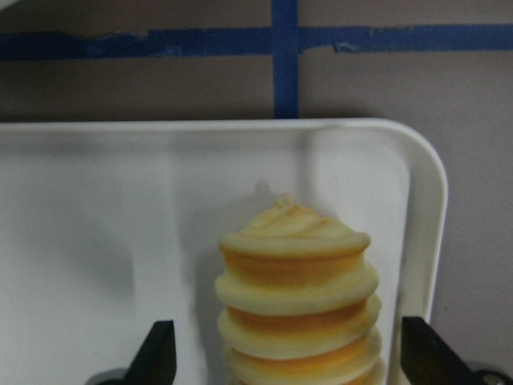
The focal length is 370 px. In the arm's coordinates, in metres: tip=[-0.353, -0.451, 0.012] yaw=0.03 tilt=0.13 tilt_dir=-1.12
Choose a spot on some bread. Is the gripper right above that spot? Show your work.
Bread: pixel (293, 305)
Going straight down, the gripper lands at: (285, 326)
Gap right in the picture ≈ 0.000 m
Gap up in the picture ≈ 0.026 m
Picture right, in the arm's axes = (cos(yaw), sin(yaw)) = (cos(0.03), sin(0.03)) = (1.000, 0.030)
Picture up, in the arm's axes = (-sin(yaw), cos(yaw)) = (-0.030, 1.000)
Move = gap right × picture right + gap up × picture up = 0.000 × (1.000, 0.030) + 0.026 × (-0.030, 1.000) = (-0.001, 0.026) m
Goal = tip + move = (-0.353, -0.451) + (-0.001, 0.026) = (-0.354, -0.425) m
Distance to move = √((-0.001)² + 0.026²) = 0.026 m
Lined up (within 0.02 m)? 0.026 ≥ 0.02, so no
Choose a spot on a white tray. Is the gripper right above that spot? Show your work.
White tray: pixel (96, 201)
Going straight down, the gripper lands at: (285, 326)
Gap right in the picture ≈ -0.078 m
Gap up in the picture ≈ 0.055 m
Picture right, in the arm's axes = (cos(yaw), sin(yaw)) = (cos(0.03), sin(0.03)) = (1.000, 0.030)
Picture up, in the arm's axes = (-sin(yaw), cos(yaw)) = (-0.030, 1.000)
Move = gap right × picture right + gap up × picture up = -0.078 × (1.000, 0.030) + 0.055 × (-0.030, 1.000) = (-0.080, 0.053) m
Goal = tip + move = (-0.353, -0.451) + (-0.080, 0.053) = (-0.433, -0.398) m
Distance to move = √((-0.080)² + 0.053²) = 0.096 m
Lined up (within 0.02 m)? 0.096 ≥ 0.02, so no
